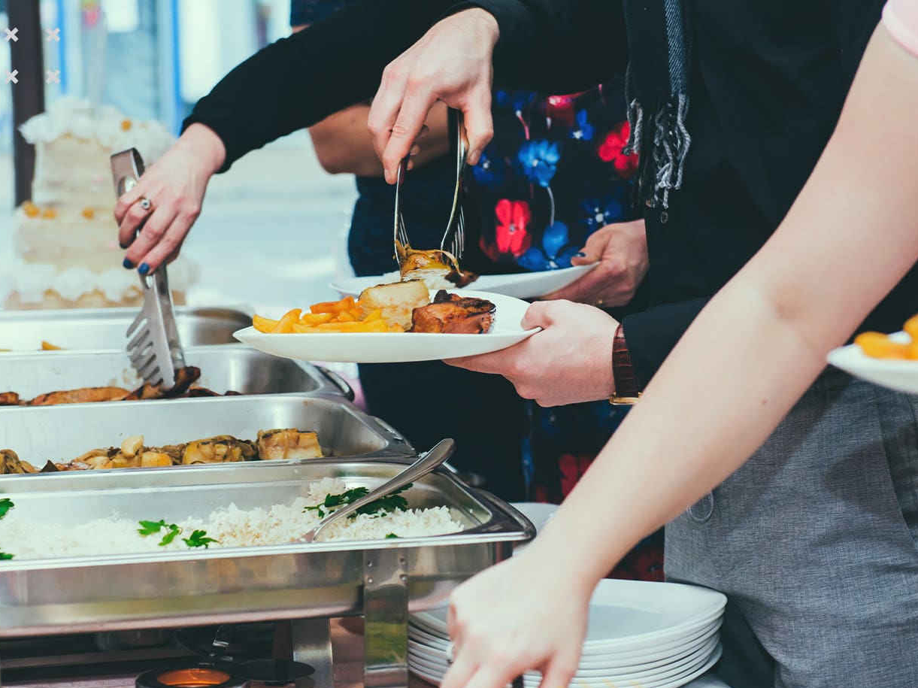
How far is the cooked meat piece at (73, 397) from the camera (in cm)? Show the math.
Opposite edges: (33, 398), (130, 392)
Physical span: about 14.3 cm
Apparent span = sqrt((130 - 33)^2 + (398 - 392)^2) = 97 px
Focal length: about 1280 px
Depth = focal length * physical span / apparent span = 1280 * 14.3 / 97 = 188.7 cm
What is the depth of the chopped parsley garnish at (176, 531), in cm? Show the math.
Opposite edges: (139, 524), (216, 542)
Physical span: about 7.6 cm
Apparent span = sqrt((216 - 139)^2 + (542 - 524)^2) = 79 px
Depth = focal length * physical span / apparent span = 1280 * 7.6 / 79 = 123.1 cm
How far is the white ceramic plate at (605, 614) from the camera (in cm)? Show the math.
Opposite edges: (414, 612), (721, 612)
Physical span: about 31.8 cm
Apparent span = 721 - 414 = 307 px
Depth = focal length * physical span / apparent span = 1280 * 31.8 / 307 = 132.6 cm
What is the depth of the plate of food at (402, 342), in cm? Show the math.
Opposite edges: (263, 352), (527, 304)
Physical span: about 25.9 cm
Apparent span = sqrt((527 - 263)^2 + (352 - 304)^2) = 268 px
Depth = focal length * physical span / apparent span = 1280 * 25.9 / 268 = 123.7 cm
